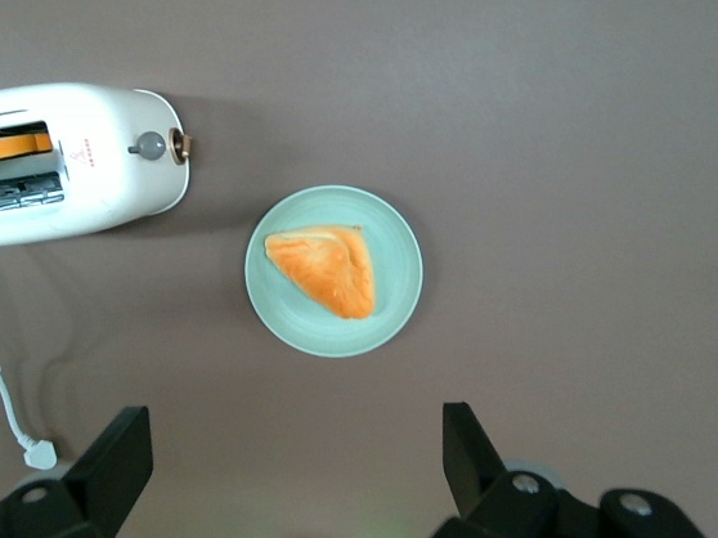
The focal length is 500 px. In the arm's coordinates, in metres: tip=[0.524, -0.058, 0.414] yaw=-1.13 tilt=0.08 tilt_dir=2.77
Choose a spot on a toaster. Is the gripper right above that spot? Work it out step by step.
Toaster: at (110, 178)
Spot straight below the gripper: (347, 210)
Error right in the image ≈ -0.190 m
Error up in the image ≈ 0.053 m
Image right, in the arm's axes = (cos(yaw), sin(yaw)) = (cos(-1.13), sin(-1.13)) = (0.427, -0.904)
Image up, in the arm's axes = (-sin(yaw), cos(yaw)) = (0.904, 0.427)
Move = error right · image right + error up · image up = -0.190 · (0.427, -0.904) + 0.053 · (0.904, 0.427) = (-0.033, 0.194) m
Target = tip + move = (0.524, -0.058) + (-0.033, 0.194) = (0.491, 0.136) m
Distance to move = √((-0.033)² + 0.194²) = 0.197 m
Lined up (within 0.02 m)? 0.197 ≥ 0.02, so no
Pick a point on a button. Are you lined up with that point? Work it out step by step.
Button: at (178, 146)
Spot straight below the gripper: (347, 210)
Error right in the image ≈ -0.174 m
Error up in the image ≈ 0.077 m
Image right, in the arm's axes = (cos(yaw), sin(yaw)) = (cos(-1.13), sin(-1.13)) = (0.427, -0.904)
Image up, in the arm's axes = (-sin(yaw), cos(yaw)) = (0.904, 0.427)
Move = error right · image right + error up · image up = -0.174 · (0.427, -0.904) + 0.077 · (0.904, 0.427) = (-0.005, 0.190) m
Target = tip + move = (0.524, -0.058) + (-0.005, 0.190) = (0.519, 0.132) m
Distance to move = √((-0.005)² + 0.190²) = 0.190 m
Lined up (within 0.02 m)? 0.190 ≥ 0.02, so no
